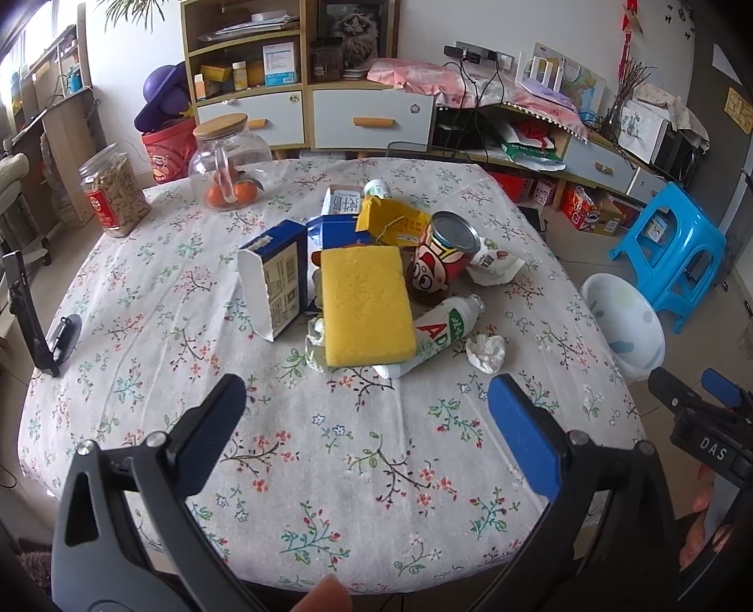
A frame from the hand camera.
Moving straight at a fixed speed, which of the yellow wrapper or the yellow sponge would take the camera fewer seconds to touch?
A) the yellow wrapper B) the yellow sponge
B
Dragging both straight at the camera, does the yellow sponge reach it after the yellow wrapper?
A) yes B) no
B
